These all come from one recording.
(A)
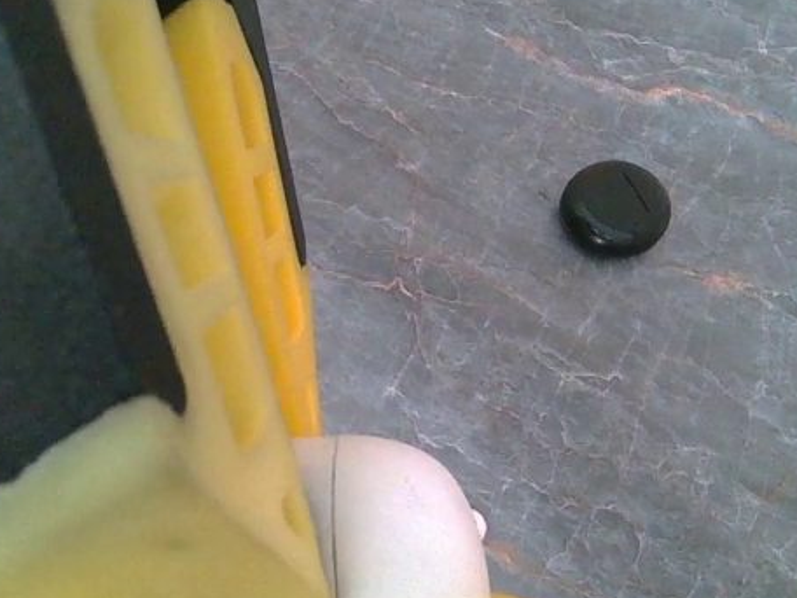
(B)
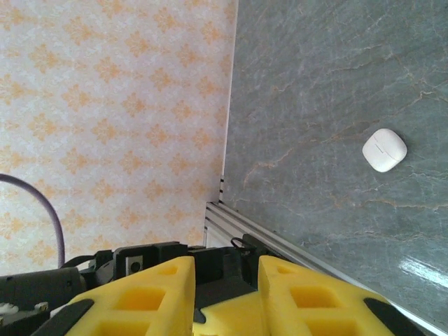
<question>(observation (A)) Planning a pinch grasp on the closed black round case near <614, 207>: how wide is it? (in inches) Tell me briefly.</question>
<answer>My estimate is 1.9 in.</answer>
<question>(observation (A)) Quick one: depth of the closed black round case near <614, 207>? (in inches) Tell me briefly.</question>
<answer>The closed black round case near <614, 207> sits about 12.3 in away.</answer>
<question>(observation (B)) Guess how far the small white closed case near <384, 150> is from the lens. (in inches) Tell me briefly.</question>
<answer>The depth is 12.5 in.</answer>
